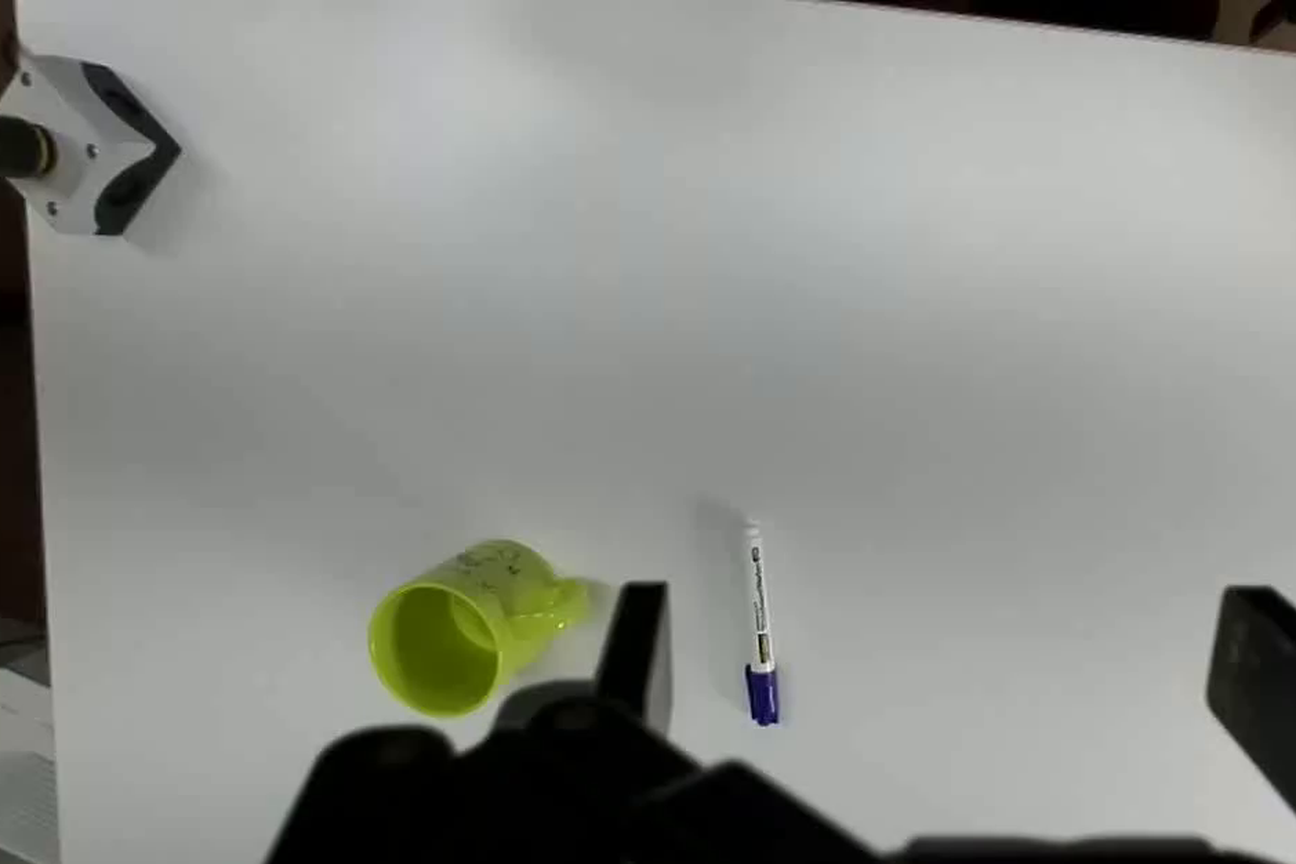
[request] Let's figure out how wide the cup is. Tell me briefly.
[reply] The span of the cup from edge to edge is 0.078 m.
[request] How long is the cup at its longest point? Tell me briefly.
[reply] The estimated length of the cup is 0.120 m.
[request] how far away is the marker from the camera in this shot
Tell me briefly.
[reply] In this image, the depth of the marker is roughly 0.653 m.
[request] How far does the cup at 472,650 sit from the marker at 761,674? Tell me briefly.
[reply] The distance from the marker at 761,674 to the cup at 472,650 is 0.191 m.
